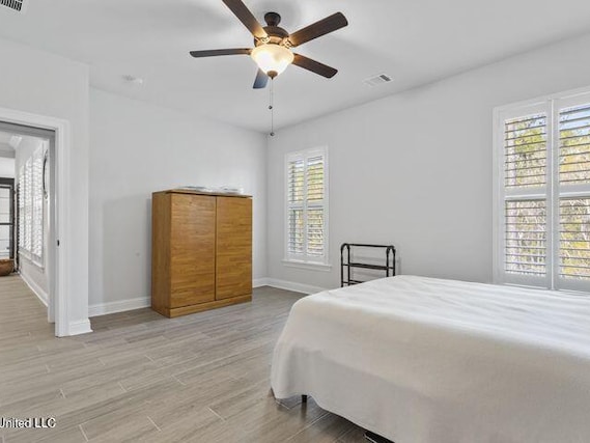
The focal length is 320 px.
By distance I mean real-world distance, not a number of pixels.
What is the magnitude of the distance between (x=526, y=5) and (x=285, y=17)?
1.90m

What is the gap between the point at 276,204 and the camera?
6.00 meters

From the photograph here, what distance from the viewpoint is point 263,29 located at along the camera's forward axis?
2.41 metres

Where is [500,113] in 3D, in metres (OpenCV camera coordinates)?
(2.15, -1.13, 3.33)

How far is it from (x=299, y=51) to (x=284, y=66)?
78 centimetres

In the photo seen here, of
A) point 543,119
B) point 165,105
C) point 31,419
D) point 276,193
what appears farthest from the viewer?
point 276,193

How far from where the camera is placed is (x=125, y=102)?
14.4 feet

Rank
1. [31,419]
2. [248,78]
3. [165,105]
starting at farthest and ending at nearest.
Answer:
[165,105] → [248,78] → [31,419]

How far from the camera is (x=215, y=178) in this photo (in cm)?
541

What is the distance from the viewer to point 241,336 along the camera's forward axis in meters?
3.41

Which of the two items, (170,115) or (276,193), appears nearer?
(170,115)

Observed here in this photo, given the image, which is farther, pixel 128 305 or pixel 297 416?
pixel 128 305

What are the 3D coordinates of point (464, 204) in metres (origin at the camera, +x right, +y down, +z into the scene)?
(1.92, -0.19, 3.62)

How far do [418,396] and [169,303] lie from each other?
3357 millimetres

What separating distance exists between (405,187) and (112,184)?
3.90m

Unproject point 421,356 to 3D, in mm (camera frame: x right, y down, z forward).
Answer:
(622, 662, 1564)

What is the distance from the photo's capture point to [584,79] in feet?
9.40

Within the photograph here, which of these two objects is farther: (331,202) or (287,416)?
(331,202)

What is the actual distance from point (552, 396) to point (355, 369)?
86 cm

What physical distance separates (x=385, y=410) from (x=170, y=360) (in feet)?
6.43

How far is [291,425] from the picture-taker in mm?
1900

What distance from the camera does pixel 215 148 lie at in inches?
212

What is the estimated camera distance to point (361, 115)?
4.66 meters
